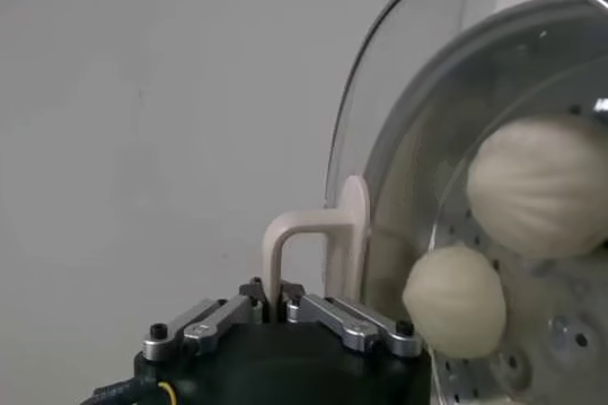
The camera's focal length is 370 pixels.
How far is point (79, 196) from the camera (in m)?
0.534
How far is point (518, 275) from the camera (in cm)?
22.8
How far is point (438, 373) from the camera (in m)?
0.300
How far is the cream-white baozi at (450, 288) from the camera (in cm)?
23.9
